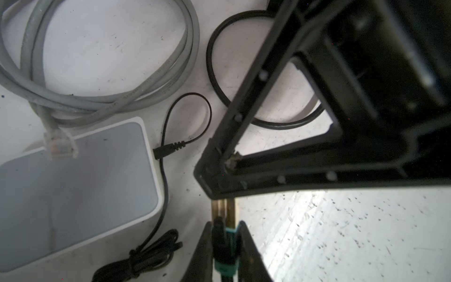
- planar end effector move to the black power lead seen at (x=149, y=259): Left by 1.9 inches, down by 1.0 inches
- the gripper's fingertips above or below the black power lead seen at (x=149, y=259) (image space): Above
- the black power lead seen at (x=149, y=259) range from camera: 4.1 inches
